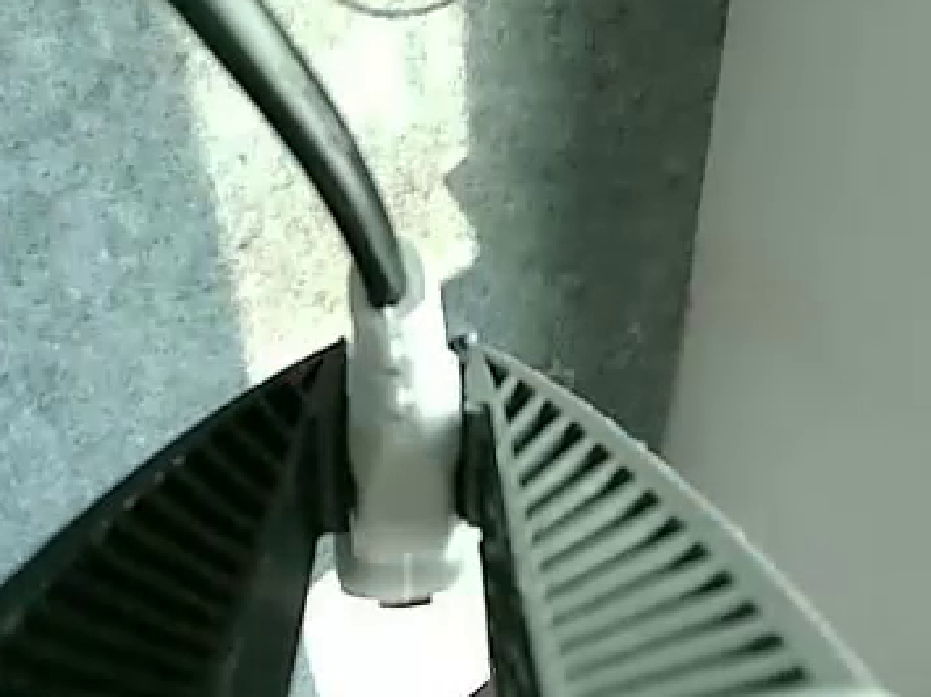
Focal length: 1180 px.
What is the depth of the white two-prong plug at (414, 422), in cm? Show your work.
Actual size ≈ 1.1 cm
Opposite edges: (347, 420), (459, 424)
Apparent size = √((459 - 347)² + (424 - 420)²) = 112 px
Distance = focal length × actual size / apparent size = 1180 × 1.1 / 112 = 11.6 cm
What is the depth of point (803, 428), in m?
0.557
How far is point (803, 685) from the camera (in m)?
0.081
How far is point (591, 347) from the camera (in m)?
0.556
